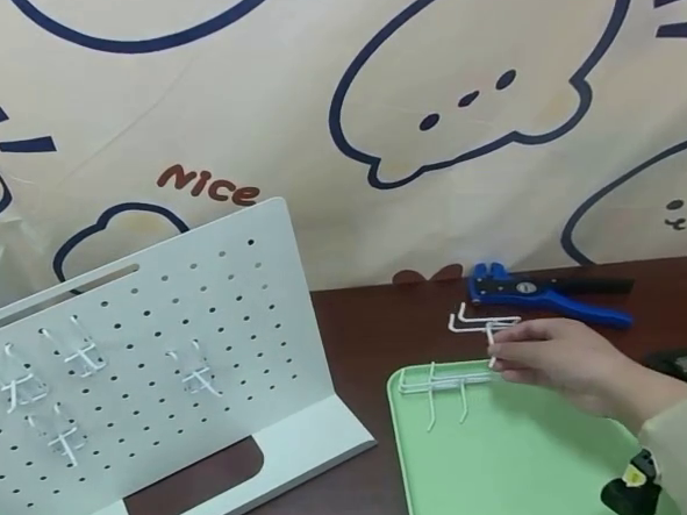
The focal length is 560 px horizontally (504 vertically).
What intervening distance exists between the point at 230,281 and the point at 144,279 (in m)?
0.075

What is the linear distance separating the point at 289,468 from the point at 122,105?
0.411 m

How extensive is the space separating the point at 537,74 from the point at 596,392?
12.95 inches

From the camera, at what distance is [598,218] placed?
2.326ft

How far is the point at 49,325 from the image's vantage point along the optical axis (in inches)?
15.13

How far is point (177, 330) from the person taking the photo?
45.2 cm

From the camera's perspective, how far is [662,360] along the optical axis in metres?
0.610

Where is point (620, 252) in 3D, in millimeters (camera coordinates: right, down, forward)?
(327, -1, 745)

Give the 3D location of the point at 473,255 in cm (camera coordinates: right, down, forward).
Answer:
(15.8, 0.0, 73.8)

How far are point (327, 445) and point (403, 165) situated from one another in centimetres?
33.8

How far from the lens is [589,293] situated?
0.693 meters

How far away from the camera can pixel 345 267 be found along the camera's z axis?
71.7cm

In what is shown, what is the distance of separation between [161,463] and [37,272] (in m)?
0.326

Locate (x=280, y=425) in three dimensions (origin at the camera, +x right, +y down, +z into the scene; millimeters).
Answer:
(-65, 196, 562)

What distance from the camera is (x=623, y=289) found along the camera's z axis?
70.1cm

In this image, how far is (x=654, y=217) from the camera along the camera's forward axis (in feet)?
2.319

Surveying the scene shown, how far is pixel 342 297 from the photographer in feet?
2.436
